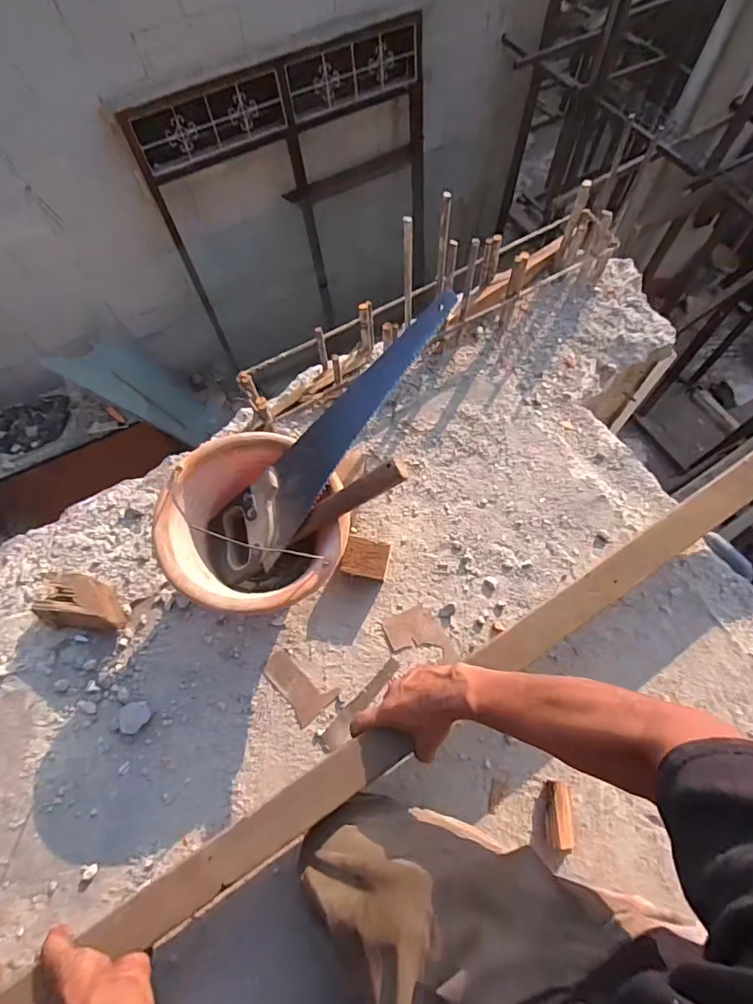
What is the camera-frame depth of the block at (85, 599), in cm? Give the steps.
Edge pixels: (31, 609), (127, 615)
Real size parallel to the image plane ≈ 14.8 cm
Size in pixels = sqrt((127 - 31)^2 + (615 - 609)^2) = 96 px
Focal length ≈ 490 px
Depth = focal length * real size / size in pixels = 490 * 14.8 / 96 = 75.5 cm
